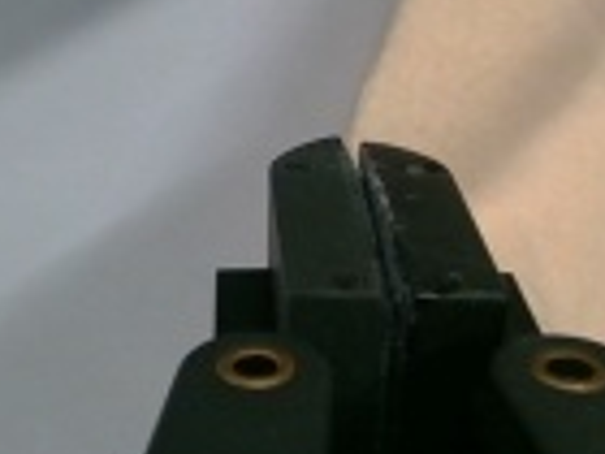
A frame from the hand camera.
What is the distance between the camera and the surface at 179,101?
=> 14.5 cm
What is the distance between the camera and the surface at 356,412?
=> 7.9 cm
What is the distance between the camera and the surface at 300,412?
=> 6.7 cm
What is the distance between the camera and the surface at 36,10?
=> 14.7 cm
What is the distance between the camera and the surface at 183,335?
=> 12.3 cm
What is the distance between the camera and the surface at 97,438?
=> 11.4 cm
